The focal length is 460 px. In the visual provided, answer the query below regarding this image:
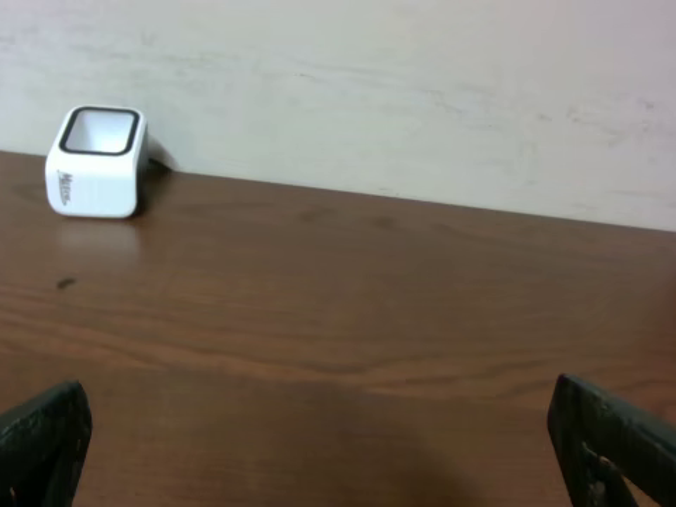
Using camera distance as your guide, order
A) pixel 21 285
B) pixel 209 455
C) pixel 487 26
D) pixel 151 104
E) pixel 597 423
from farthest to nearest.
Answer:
pixel 151 104, pixel 487 26, pixel 21 285, pixel 209 455, pixel 597 423

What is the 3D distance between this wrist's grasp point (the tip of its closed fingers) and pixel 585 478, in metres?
0.053

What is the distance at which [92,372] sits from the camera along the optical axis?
29.7cm

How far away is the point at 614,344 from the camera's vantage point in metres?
0.416

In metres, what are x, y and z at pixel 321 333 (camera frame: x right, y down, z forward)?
(-0.013, 0.064, 0.368)

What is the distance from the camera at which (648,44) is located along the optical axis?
1.760 ft

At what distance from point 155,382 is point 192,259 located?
15.2 centimetres

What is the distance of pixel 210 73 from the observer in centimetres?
54.0

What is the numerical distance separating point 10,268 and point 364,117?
1.353 feet

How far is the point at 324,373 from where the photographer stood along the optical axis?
33.0 centimetres

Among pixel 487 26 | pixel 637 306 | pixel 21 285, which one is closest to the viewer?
pixel 21 285

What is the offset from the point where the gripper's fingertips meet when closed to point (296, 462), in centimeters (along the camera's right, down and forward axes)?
(-1.9, 8.8, 17.2)

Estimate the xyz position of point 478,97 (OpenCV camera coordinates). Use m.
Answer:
(0.169, -0.189, 0.562)

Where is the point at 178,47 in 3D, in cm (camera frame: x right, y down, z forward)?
(-18.8, -24.3, 52.4)

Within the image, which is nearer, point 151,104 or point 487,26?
point 487,26

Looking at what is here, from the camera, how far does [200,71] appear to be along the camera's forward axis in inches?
21.17

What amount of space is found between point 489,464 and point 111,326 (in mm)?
280

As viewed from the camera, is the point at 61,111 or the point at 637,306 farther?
the point at 61,111

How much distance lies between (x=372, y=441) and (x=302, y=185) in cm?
39.4

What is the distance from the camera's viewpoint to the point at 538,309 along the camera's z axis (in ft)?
1.462

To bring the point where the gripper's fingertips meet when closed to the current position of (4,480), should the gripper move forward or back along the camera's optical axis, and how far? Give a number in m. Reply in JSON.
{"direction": "back", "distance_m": 0.029}

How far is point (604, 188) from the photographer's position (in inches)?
24.58

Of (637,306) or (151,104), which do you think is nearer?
(637,306)

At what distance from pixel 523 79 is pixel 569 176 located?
0.149 m

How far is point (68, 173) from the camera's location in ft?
1.431

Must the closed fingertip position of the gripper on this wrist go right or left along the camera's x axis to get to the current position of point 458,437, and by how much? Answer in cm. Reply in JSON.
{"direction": "right", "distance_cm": 8.4}

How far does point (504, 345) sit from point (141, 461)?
11.40 inches
